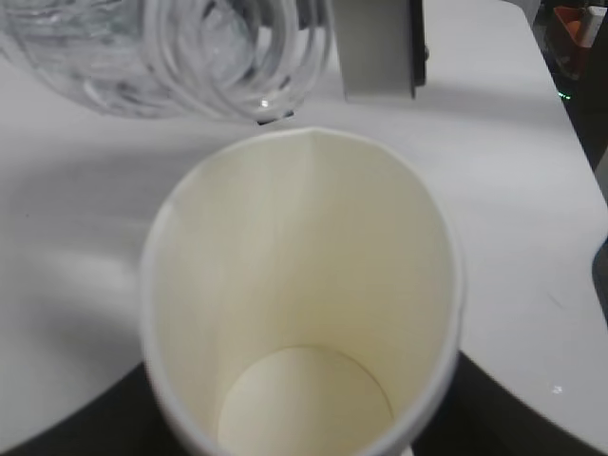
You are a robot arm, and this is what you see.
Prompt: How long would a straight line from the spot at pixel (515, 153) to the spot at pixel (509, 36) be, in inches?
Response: roughly 9.2 in

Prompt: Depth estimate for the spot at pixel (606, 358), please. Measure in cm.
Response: roughly 20.7 cm

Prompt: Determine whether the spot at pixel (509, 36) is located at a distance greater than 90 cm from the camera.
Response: nope

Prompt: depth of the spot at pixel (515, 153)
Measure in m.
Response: roughly 0.328 m

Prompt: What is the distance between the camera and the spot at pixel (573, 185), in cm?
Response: roughly 30.2 cm

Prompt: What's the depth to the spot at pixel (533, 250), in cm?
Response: roughly 25.6 cm

